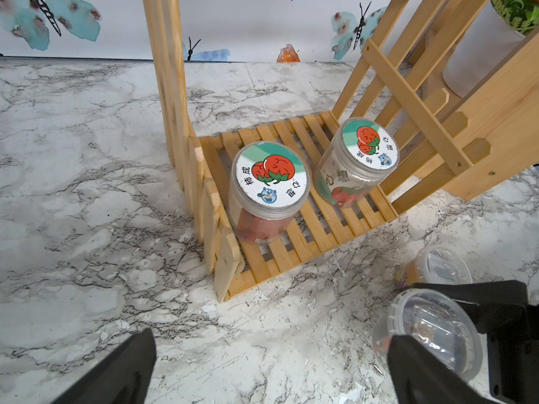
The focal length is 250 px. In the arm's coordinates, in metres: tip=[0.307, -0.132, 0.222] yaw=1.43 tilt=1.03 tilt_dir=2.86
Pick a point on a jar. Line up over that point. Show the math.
Jar: at (268, 175)
Going straight down, the gripper lands at: (224, 358)
Offset right in the image ≈ 0.020 m
Offset up in the image ≈ 0.148 m
Image right, in the arm's axes = (cos(yaw), sin(yaw)) = (cos(1.43), sin(1.43)) = (0.140, 0.990)
Image up, in the arm's axes = (-sin(yaw), cos(yaw)) = (-0.990, 0.140)
Move = offset right × image right + offset up × image up = 0.020 × (0.140, 0.990) + 0.148 × (-0.990, 0.140) = (-0.144, 0.041) m
Target = tip + move = (0.307, -0.132) + (-0.144, 0.041) = (0.163, -0.091) m
Distance to move = √((-0.144)² + 0.041²) = 0.150 m
Lined up already (within 0.02 m)? 0.150 ≥ 0.02, so no
